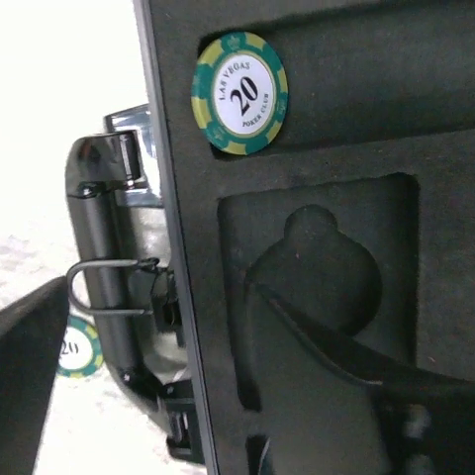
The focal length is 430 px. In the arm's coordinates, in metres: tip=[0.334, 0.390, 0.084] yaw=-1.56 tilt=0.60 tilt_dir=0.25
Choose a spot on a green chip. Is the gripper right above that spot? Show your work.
Green chip: at (240, 84)
Going straight down, the gripper lands at: (165, 273)
Error right in the picture ≈ 0.026 m
Error up in the picture ≈ 0.068 m
Picture right, in the arm's axes = (cos(yaw), sin(yaw)) = (cos(-1.56), sin(-1.56)) = (0.011, -1.000)
Picture up, in the arm's axes = (-sin(yaw), cos(yaw)) = (1.000, 0.011)
Move = error right * picture right + error up * picture up = 0.026 * (0.011, -1.000) + 0.068 * (1.000, 0.011) = (0.068, -0.025) m
Goal = tip + move = (0.334, 0.390) + (0.068, -0.025) = (0.402, 0.365) m
Distance to move = sqrt(0.068^2 + (-0.025)^2) = 0.072 m
Lined up (within 0.02 m)? 0.072 >= 0.02, so no
